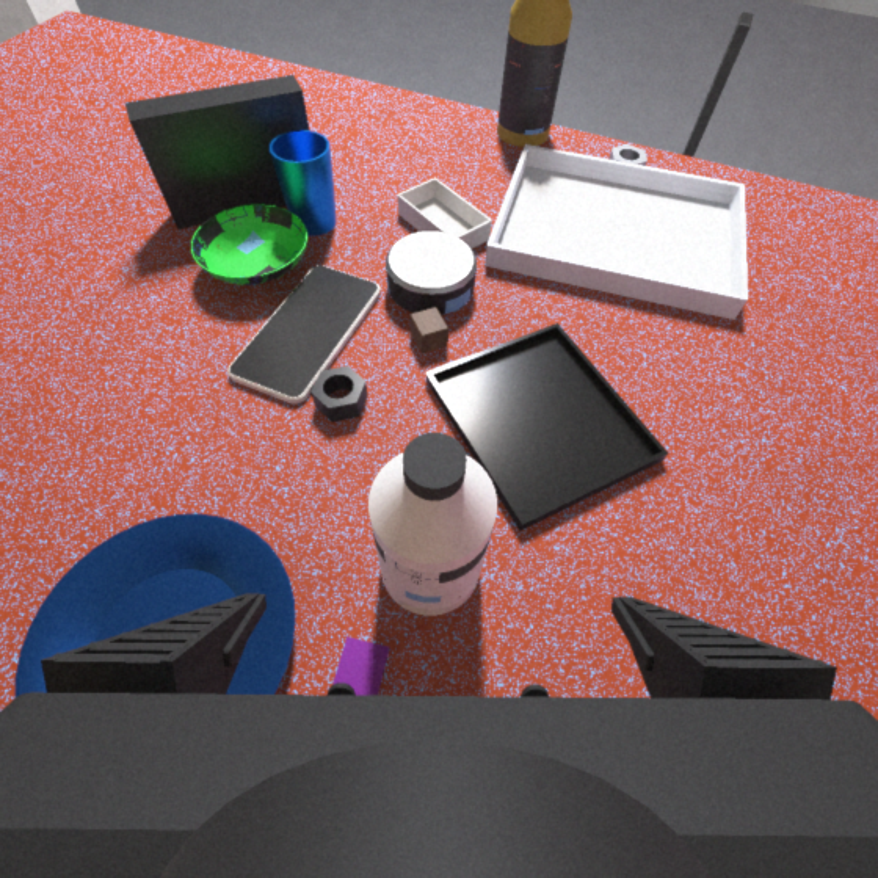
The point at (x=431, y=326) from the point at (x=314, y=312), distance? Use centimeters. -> 11.3
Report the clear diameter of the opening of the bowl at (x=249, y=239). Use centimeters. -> 10.5
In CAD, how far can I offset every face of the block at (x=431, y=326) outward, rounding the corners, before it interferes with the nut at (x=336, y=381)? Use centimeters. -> 6.5
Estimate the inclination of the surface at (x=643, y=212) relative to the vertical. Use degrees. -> 90
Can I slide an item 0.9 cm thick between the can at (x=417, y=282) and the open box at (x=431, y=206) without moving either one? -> no
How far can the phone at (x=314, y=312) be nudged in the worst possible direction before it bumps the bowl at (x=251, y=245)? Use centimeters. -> 1.3
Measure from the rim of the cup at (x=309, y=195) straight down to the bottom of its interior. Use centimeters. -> 7.4
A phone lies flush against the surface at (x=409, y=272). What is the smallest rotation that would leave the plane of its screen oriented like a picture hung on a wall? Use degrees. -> 89
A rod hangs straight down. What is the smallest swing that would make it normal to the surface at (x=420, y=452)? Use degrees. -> 0
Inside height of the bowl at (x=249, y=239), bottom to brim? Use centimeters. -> 2.5
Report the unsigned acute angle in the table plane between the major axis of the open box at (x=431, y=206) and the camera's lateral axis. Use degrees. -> 51
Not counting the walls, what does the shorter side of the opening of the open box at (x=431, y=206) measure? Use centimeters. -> 4.8
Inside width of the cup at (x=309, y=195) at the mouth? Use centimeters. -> 5.1
